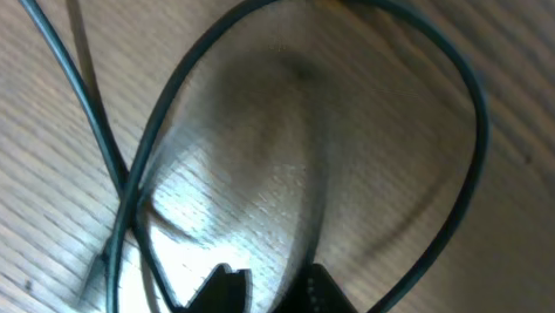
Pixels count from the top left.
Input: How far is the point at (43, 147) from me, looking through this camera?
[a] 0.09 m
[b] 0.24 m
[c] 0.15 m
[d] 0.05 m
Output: c
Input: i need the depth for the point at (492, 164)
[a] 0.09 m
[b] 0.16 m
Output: b
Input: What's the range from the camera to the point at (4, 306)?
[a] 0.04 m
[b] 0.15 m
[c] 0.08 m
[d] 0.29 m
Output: b
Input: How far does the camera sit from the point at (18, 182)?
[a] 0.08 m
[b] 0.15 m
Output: b
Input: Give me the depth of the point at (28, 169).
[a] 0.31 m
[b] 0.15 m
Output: b
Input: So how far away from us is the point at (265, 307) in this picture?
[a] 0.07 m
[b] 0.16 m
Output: b
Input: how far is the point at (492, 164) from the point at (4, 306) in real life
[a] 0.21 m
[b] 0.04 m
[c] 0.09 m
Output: a
